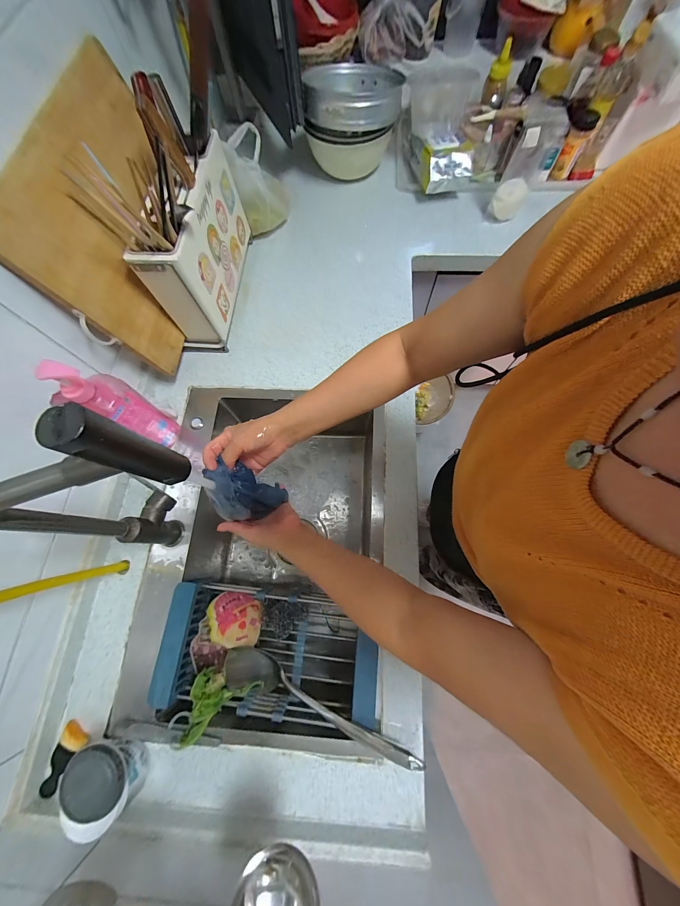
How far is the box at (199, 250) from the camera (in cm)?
64.1
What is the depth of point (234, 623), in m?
0.553
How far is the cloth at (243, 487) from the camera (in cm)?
44.8
